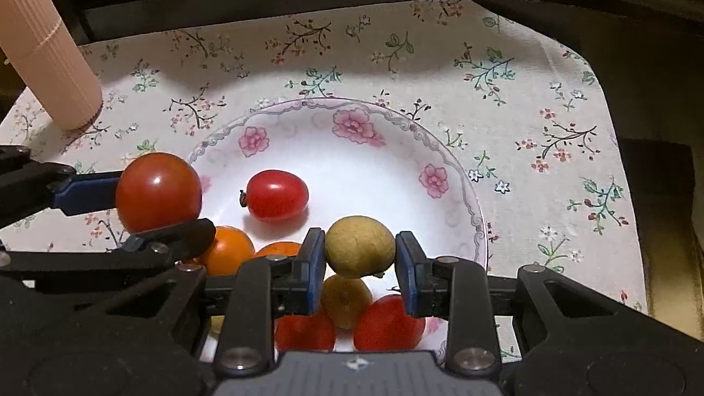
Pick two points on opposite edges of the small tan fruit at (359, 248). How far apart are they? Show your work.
True size ≈ 2.2 cm
Opposite edges: (359, 216), (359, 277)
Size in the image = 277 − 216 = 61 px
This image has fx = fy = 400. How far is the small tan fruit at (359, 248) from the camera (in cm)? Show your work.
Depth = focal length × true size / size in the image = 400 × 2.2 / 61 = 14.4 cm
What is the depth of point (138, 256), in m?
0.119
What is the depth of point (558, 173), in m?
0.231
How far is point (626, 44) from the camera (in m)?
0.278
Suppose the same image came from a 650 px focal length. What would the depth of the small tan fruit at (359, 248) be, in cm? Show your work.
Depth = focal length × true size / size in the image = 650 × 2.2 / 61 = 23.4 cm
